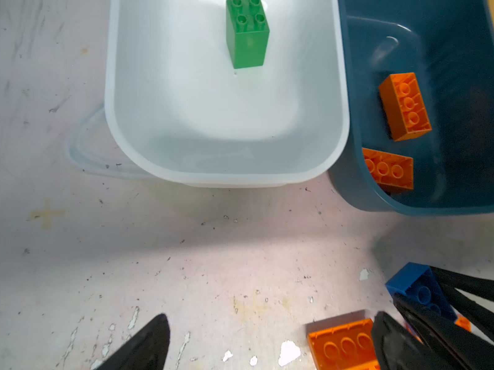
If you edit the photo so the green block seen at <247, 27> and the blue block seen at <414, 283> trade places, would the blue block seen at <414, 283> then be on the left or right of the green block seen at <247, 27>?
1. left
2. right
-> 1
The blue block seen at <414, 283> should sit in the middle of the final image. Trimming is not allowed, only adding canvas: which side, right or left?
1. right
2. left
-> 1
